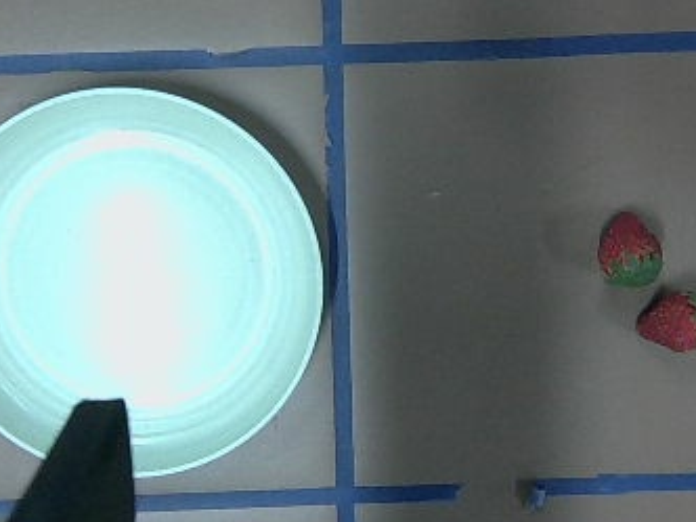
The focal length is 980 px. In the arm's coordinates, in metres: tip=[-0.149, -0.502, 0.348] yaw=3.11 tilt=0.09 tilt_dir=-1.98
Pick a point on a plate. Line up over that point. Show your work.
Plate: pixel (122, 248)
Spot straight below the gripper: (368, 184)
Offset right in the image ≈ -0.125 m
Offset up in the image ≈ -0.031 m
Image right, in the arm's axes = (cos(yaw), sin(yaw)) = (cos(3.11), sin(3.11)) = (-1.000, 0.032)
Image up, in the arm's axes = (-sin(yaw), cos(yaw)) = (-0.032, -1.000)
Move = offset right × image right + offset up × image up = -0.125 × (-1.000, 0.032) + (-0.031) × (-0.032, -1.000) = (0.126, 0.027) m
New position = tip + move = (-0.149, -0.502) + (0.126, 0.027) = (-0.023, -0.475) m
Distance to move = √(0.126² + 0.027²) = 0.129 m
Already lined up (within 0.02 m)? 0.129 ≥ 0.02, so no
